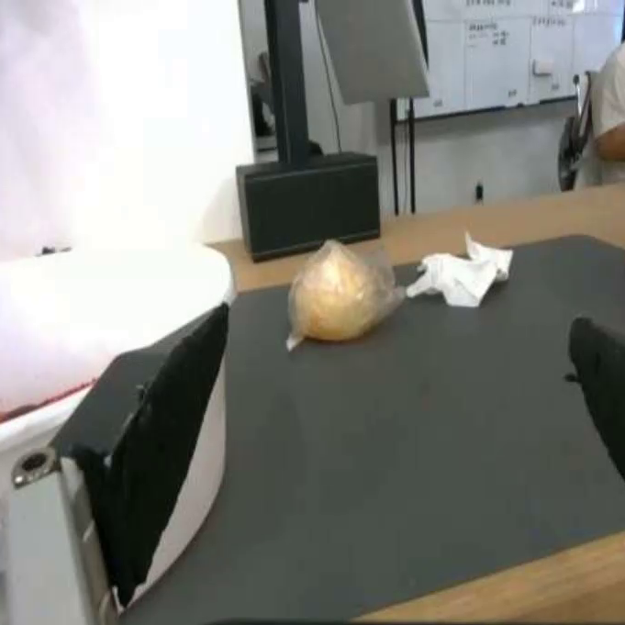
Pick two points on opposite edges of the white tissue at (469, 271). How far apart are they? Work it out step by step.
Physical size ≈ 9.3 cm
Opposite edges: (421, 262), (506, 279)
Size in the image = sqrt((506 - 421)^2 + (279 - 262)^2) = 87 px
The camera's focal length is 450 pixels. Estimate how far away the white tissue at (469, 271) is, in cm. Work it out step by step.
Distance = focal length * physical size / size in the image = 450 * 9.3 / 87 = 48.1 cm
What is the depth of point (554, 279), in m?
0.486
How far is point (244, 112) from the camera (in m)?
0.740
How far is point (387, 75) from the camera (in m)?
1.823
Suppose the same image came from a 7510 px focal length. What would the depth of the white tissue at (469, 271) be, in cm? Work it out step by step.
Distance = focal length * physical size / size in the image = 7510 * 9.3 / 87 = 802.8 cm
